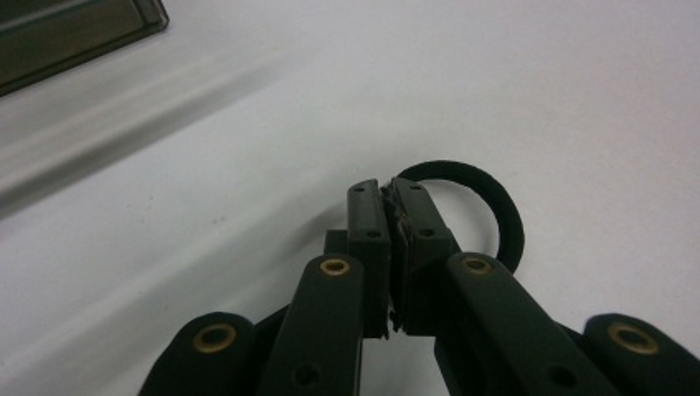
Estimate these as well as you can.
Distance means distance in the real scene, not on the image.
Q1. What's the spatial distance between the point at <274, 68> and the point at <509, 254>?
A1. about 0.117 m

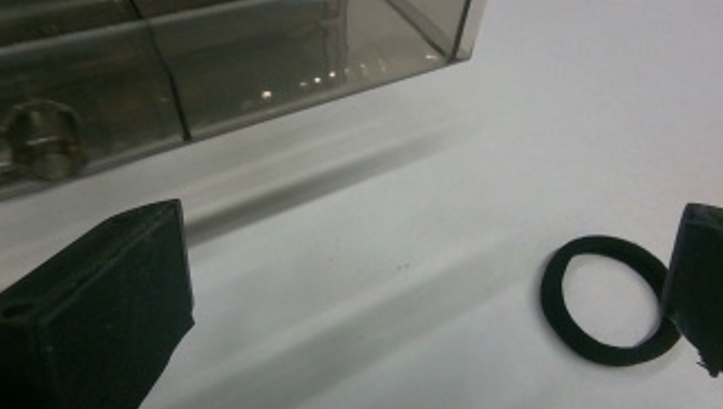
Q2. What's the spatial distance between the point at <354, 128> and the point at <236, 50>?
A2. about 0.120 m

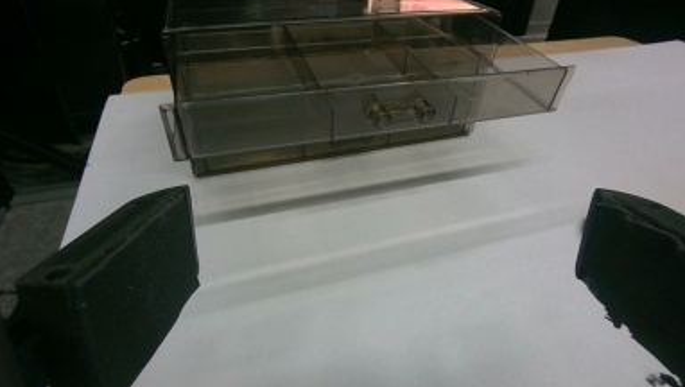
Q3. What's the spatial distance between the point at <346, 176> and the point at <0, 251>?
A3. about 1.308 m

